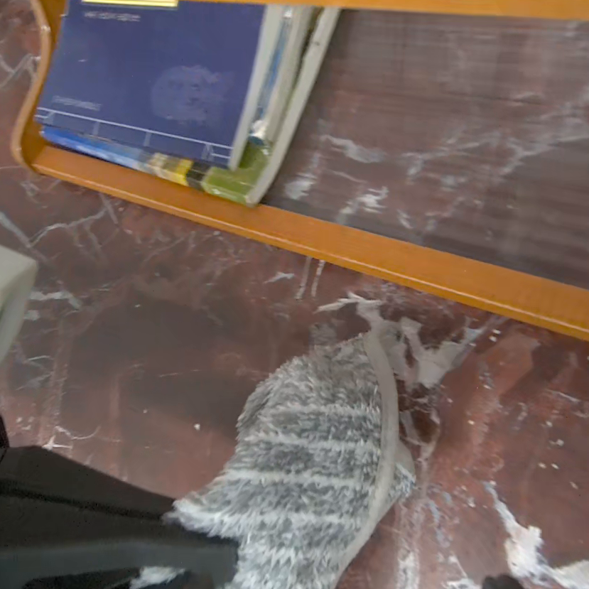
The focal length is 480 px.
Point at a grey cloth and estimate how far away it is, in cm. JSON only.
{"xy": [310, 483], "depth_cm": 17.3}
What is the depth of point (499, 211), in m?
0.259
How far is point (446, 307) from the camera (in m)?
0.261
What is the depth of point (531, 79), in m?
0.264
